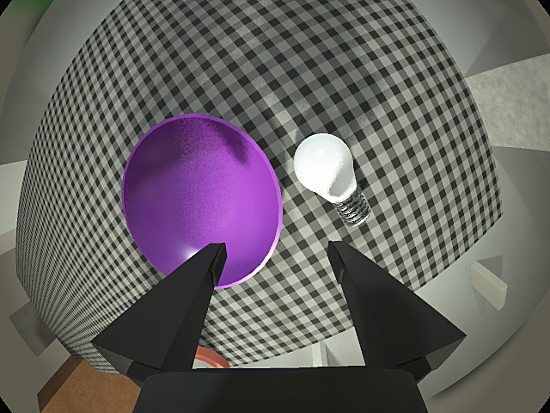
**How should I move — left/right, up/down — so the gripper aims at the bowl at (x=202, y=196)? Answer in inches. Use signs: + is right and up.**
-2.8, 0.4

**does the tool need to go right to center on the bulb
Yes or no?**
Yes

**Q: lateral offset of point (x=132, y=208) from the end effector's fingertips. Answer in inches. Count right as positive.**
-5.7

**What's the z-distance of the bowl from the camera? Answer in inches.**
7.6

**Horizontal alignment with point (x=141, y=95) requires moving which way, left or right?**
left

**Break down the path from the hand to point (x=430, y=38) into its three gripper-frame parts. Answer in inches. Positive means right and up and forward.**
6.9, 7.9, 3.2

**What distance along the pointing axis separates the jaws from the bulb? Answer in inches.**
1.2

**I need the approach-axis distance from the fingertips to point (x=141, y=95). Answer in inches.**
3.9

